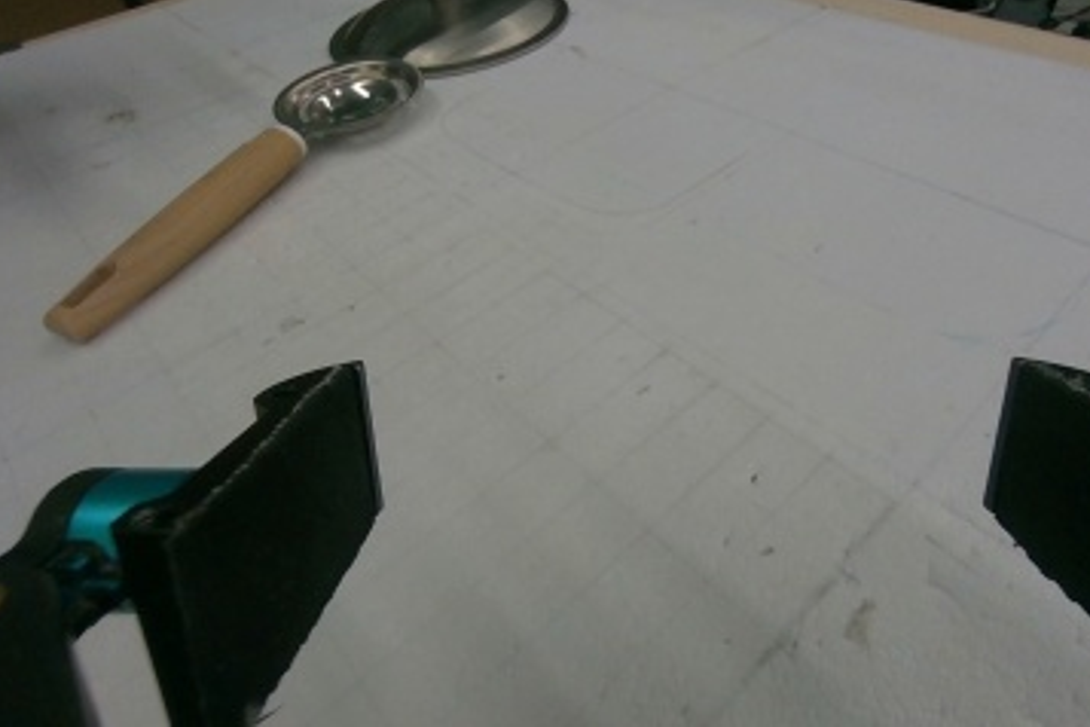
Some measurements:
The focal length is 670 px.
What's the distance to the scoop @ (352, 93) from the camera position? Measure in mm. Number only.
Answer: 334
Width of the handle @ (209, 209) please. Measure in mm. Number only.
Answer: 20
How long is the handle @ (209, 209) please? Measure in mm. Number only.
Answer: 122
